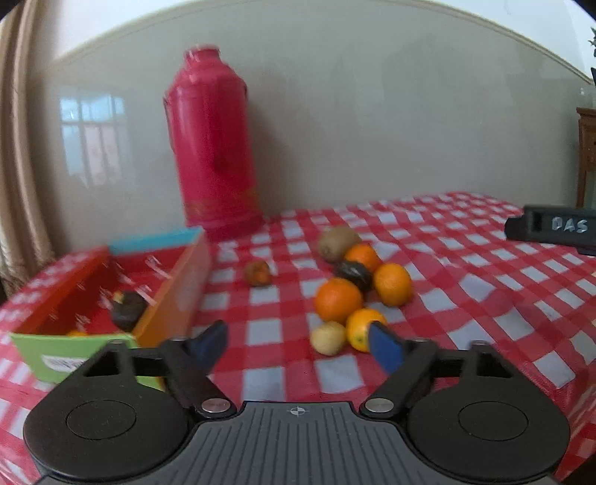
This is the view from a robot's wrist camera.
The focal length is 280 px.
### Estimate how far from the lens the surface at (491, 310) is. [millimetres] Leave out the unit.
213

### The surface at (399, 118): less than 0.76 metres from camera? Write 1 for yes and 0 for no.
1

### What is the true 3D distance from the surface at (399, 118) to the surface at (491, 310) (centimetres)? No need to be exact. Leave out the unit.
52

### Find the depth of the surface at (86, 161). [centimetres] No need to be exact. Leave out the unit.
51

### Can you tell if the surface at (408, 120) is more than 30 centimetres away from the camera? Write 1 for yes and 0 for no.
1

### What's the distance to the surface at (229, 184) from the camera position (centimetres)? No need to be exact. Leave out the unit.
44

